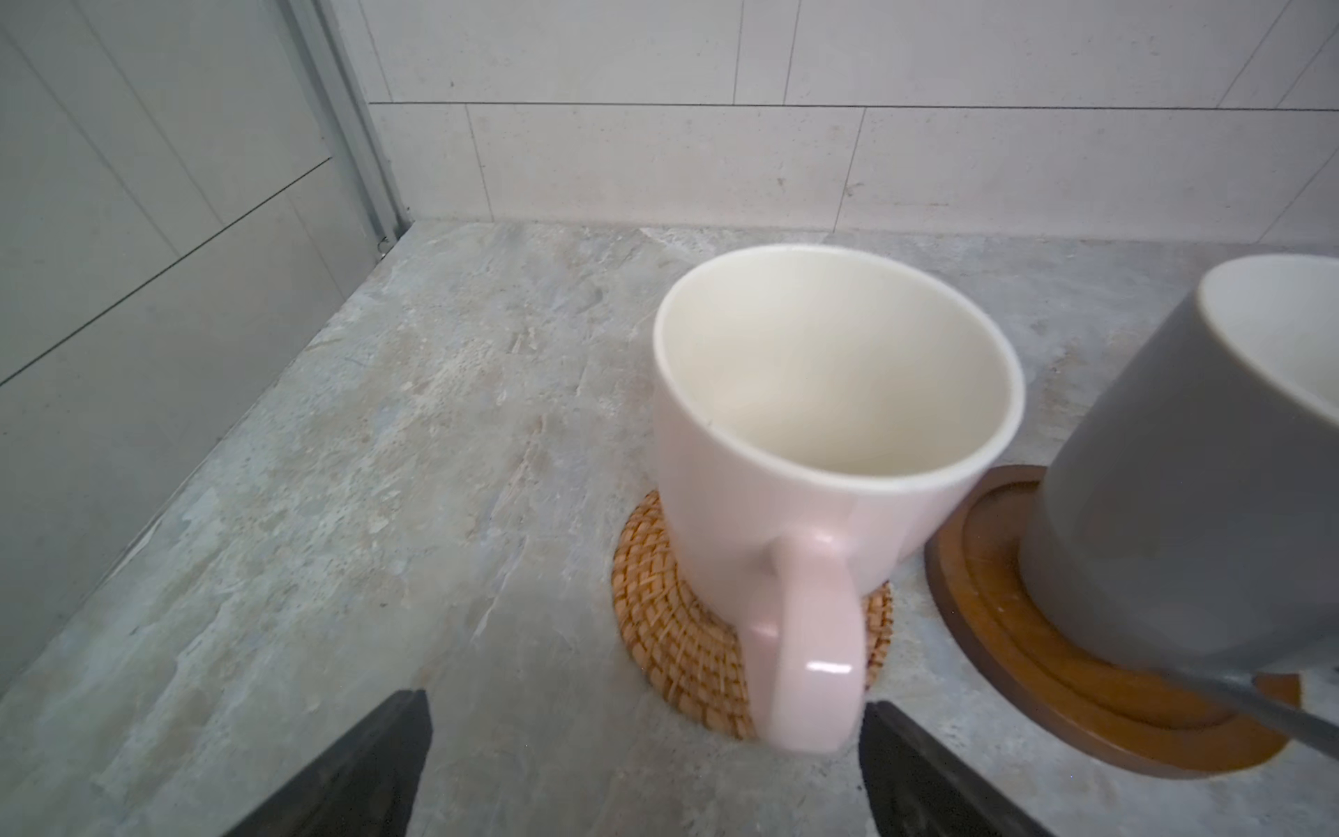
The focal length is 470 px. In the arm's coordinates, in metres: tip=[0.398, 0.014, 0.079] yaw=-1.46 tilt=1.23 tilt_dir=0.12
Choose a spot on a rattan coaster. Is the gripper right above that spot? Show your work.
Rattan coaster: at (681, 653)
Going straight down, the gripper lands at: (650, 792)
Gap right in the image ≈ 0.011 m
Gap up in the image ≈ 0.038 m
Image right, in the arm's axes = (cos(yaw), sin(yaw)) = (cos(-1.46), sin(-1.46)) = (0.111, -0.994)
Image up, in the arm's axes = (-sin(yaw), cos(yaw)) = (0.994, 0.111)
Move = gap right × image right + gap up × image up = 0.011 × (0.111, -0.994) + 0.038 × (0.994, 0.111) = (0.039, -0.007) m
Target = tip + move = (0.398, 0.014) + (0.039, -0.007) = (0.437, 0.007) m
Distance to move = √(0.039² + (-0.007)²) = 0.040 m
Lined up (within 0.02 m)? 0.040 ≥ 0.02, so no
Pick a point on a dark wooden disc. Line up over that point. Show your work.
Dark wooden disc: at (1050, 653)
Going straight down, the gripper lands at: (650, 792)
Gap right in the image ≈ 0.141 m
Gap up in the image ≈ 0.035 m
Image right, in the arm's axes = (cos(yaw), sin(yaw)) = (cos(-1.46), sin(-1.46)) = (0.111, -0.994)
Image up, in the arm's axes = (-sin(yaw), cos(yaw)) = (0.994, 0.111)
Move = gap right × image right + gap up × image up = 0.141 × (0.111, -0.994) + 0.035 × (0.994, 0.111) = (0.050, -0.136) m
Target = tip + move = (0.398, 0.014) + (0.050, -0.136) = (0.448, -0.122) m
Distance to move = √(0.050² + (-0.136)²) = 0.145 m
Lined up before moving (within 0.02 m)? 0.145 ≥ 0.02, so no
